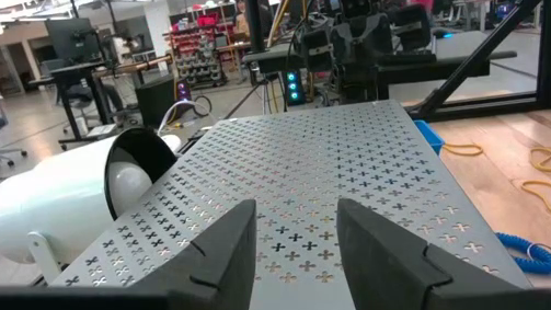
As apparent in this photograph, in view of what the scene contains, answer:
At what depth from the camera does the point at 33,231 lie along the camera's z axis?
0.278m

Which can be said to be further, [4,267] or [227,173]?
[4,267]

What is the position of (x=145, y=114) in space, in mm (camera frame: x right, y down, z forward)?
(-1680, -522, 4511)

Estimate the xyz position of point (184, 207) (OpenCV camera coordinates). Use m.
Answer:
(-0.060, 0.034, 0.232)

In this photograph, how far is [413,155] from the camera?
24.6 cm

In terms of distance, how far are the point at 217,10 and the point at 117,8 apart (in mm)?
1344

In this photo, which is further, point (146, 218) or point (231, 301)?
point (146, 218)

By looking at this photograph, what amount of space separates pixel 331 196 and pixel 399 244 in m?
0.133

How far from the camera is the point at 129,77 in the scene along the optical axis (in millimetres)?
5060

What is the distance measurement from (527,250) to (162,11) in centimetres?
517.1

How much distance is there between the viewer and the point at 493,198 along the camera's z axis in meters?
0.428

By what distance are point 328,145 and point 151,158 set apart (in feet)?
0.575

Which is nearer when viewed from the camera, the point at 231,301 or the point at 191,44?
the point at 231,301

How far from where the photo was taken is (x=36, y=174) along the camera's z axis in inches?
11.98

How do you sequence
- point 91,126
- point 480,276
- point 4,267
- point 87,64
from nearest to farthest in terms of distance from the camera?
point 480,276 < point 4,267 < point 87,64 < point 91,126

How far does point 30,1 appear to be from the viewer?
461.4 cm

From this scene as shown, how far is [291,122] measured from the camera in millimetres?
370

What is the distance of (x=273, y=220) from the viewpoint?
0.195 m

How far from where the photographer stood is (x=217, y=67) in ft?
17.026

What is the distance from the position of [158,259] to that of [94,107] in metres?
5.055

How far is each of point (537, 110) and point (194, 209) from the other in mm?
720

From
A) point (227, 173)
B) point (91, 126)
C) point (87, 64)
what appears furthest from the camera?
point (91, 126)

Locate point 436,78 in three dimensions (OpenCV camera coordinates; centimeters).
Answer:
(45.7, -21.8, 101.5)
